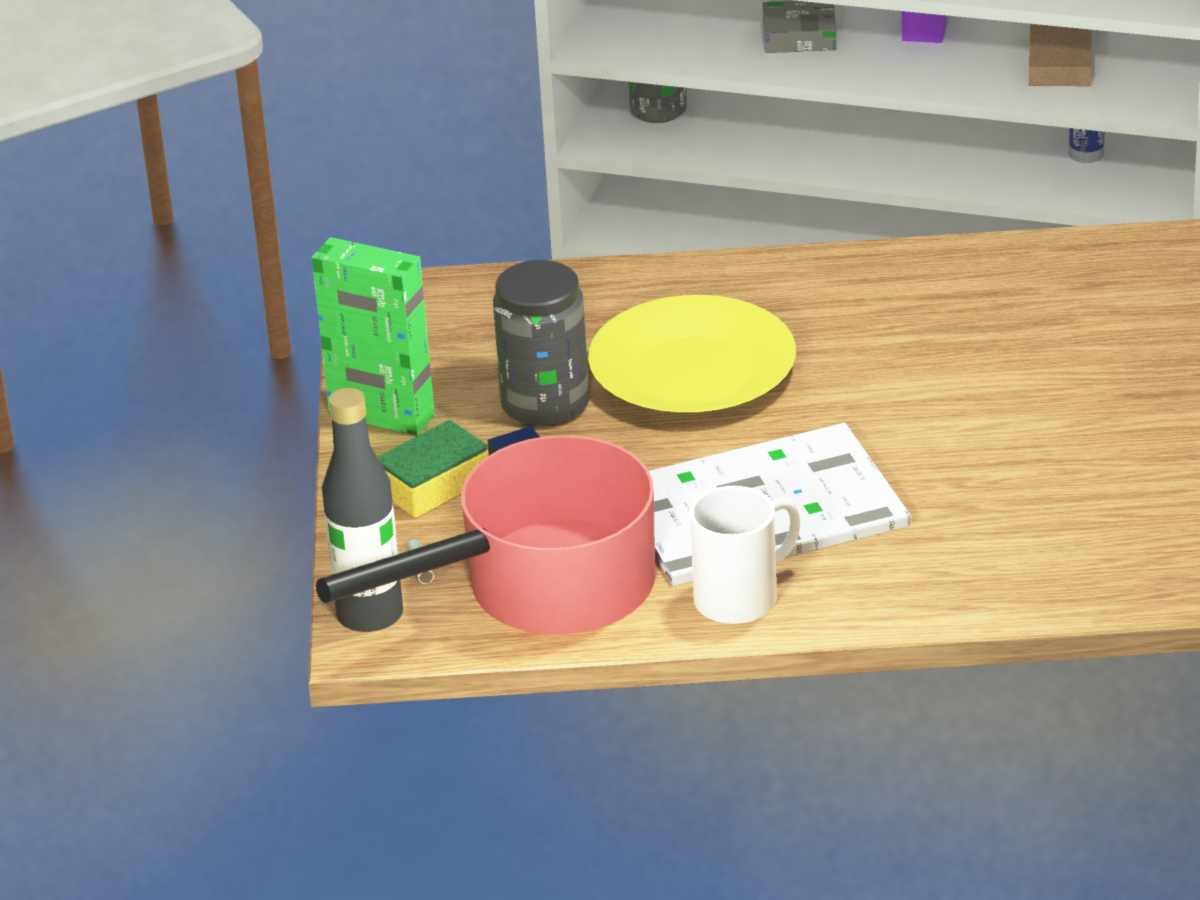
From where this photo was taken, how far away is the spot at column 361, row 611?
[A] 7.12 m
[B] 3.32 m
[B]
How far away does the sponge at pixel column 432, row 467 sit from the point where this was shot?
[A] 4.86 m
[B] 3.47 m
[B]
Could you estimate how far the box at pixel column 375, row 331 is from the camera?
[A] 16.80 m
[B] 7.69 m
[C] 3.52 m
[C]
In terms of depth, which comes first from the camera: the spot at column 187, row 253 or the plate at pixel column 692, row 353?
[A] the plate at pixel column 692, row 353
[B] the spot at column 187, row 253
[A]
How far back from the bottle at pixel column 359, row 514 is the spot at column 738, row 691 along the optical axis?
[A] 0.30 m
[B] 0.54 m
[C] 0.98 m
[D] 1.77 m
[C]
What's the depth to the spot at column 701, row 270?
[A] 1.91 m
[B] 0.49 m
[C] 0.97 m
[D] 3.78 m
[D]
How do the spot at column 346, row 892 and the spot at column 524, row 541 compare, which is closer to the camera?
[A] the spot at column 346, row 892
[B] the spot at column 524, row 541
[B]
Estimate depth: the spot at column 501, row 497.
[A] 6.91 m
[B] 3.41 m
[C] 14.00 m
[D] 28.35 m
[B]
